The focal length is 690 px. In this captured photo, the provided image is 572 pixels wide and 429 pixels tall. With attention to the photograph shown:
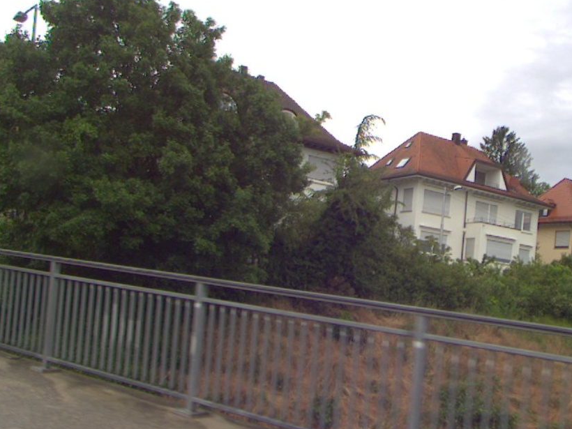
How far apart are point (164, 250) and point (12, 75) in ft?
17.4

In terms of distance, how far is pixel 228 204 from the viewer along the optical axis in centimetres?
1850

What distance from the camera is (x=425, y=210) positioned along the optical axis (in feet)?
181

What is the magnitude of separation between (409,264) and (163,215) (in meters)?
12.1

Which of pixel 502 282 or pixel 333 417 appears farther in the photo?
pixel 502 282

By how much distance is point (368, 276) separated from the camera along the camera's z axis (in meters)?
26.1

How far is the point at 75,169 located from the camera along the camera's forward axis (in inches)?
658

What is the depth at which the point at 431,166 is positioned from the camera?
57083 millimetres

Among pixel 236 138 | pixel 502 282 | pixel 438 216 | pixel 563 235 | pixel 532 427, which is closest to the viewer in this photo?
pixel 236 138

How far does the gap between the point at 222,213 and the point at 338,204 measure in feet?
21.0

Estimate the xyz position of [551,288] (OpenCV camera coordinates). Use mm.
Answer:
(13148, 3460, 32689)

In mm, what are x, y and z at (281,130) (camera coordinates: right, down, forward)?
(-56, -2153, 19051)

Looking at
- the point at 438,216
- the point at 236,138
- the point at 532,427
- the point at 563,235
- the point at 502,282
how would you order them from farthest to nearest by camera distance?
the point at 563,235, the point at 438,216, the point at 502,282, the point at 532,427, the point at 236,138

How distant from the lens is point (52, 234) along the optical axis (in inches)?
652

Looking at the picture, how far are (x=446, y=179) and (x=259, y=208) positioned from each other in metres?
39.3

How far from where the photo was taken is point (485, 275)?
97.1 ft

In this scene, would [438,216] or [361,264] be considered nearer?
[361,264]

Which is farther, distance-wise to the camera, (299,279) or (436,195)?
(436,195)

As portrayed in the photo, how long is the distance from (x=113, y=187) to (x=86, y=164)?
2.59 feet

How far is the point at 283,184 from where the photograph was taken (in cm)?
1947

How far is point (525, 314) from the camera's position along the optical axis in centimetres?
3076

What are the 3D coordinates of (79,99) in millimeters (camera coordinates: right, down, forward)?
(-4803, -2555, 17372)

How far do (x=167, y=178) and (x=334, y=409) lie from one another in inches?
315
